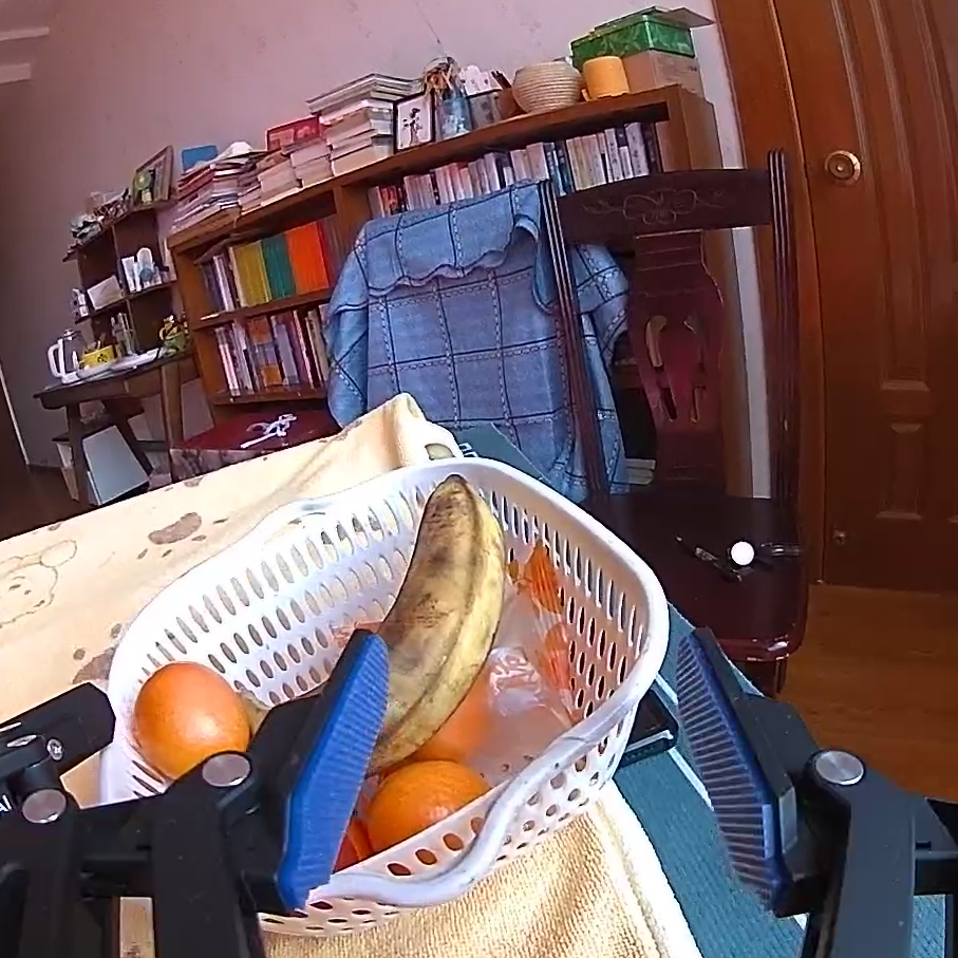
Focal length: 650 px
**So which is further, the brown-spotted yellow banana at (436, 630) or the white perforated plastic basket at (278, 601)? Reply in plain English.**
Of the brown-spotted yellow banana at (436, 630) and the white perforated plastic basket at (278, 601), the camera is farther from the white perforated plastic basket.

**To grasp the brown-spotted yellow banana at (436, 630), what opening width is needed? Reply in plain English.**
The real width of the brown-spotted yellow banana at (436, 630) is roughly 3 cm.

**What distance separates the brown-spotted yellow banana at (436, 630) from the white perforated plastic basket at (278, 601)? Reply in plain English.**
A straight line from the brown-spotted yellow banana at (436, 630) to the white perforated plastic basket at (278, 601) would be 11 cm long.

